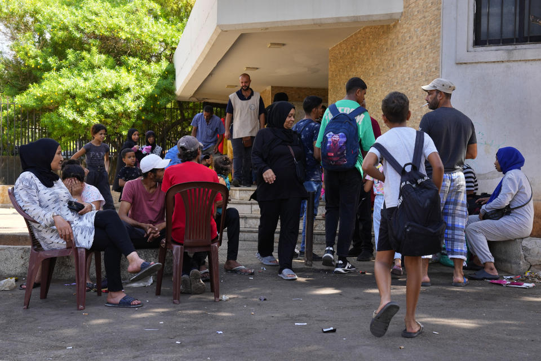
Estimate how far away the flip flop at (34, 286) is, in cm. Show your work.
Edges: (19, 287), (40, 284)
Actual size ~ 20.7 cm
Size in the image = sqrt((40 - 19)**2 + (287 - 284)**2) = 21 px
Focal length ~ 560 px
Distance from the camera = focal length * actual size / size in the image = 560 * 20.7 / 21 = 552.0 cm
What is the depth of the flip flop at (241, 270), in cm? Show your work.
Edges: (225, 268), (254, 271)
Actual size ~ 32.1 cm
Size in the image = sqrt((254 - 225)**2 + (271 - 268)**2) = 29 px
Distance from the camera = focal length * actual size / size in the image = 560 * 32.1 / 29 = 619.9 cm
